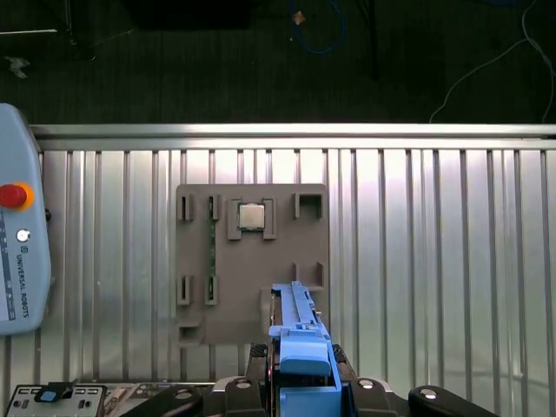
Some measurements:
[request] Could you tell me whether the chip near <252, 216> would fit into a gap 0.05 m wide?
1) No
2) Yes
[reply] 2) Yes
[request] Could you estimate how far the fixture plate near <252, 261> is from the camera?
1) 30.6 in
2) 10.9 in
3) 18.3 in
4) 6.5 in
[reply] 3) 18.3 in
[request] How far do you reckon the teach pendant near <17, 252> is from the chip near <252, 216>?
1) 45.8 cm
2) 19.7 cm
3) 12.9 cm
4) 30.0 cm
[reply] 4) 30.0 cm
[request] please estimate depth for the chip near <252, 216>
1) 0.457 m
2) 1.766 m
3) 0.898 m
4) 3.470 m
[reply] 1) 0.457 m
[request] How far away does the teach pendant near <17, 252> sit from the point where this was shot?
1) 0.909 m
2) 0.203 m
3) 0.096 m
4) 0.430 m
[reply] 4) 0.430 m
